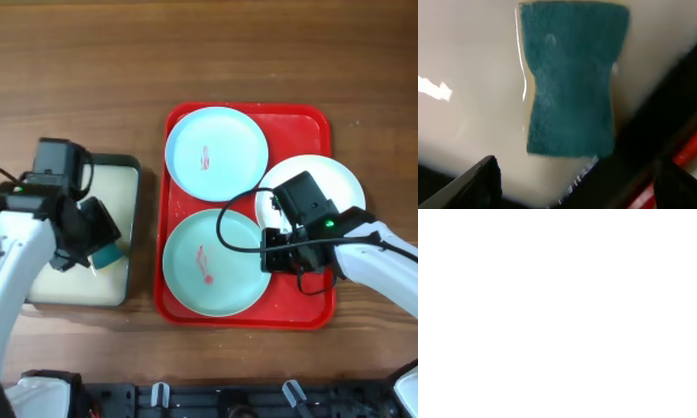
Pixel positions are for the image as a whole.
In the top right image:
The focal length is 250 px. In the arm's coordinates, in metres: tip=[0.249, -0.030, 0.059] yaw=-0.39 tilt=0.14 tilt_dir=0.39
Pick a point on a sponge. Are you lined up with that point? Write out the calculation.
Sponge: at (573, 76)
Where the gripper would land: (567, 112)
Offset right in the picture ≈ 0.003 m
Offset up in the picture ≈ 0.021 m
Picture right, in the arm's axes = (cos(yaw), sin(yaw)) = (cos(-0.39), sin(-0.39)) = (0.925, -0.380)
Picture up, in the arm's axes = (-sin(yaw), cos(yaw)) = (0.380, 0.925)
Move = offset right × picture right + offset up × picture up = 0.003 × (0.925, -0.380) + 0.021 × (0.380, 0.925) = (0.011, 0.018) m
Goal = tip + move = (0.249, -0.030) + (0.011, 0.018) = (0.260, -0.012) m
Distance to move = √(0.011² + 0.018²) = 0.021 m
Lined up (within 0.02 m)? 0.021 ≥ 0.02, so no
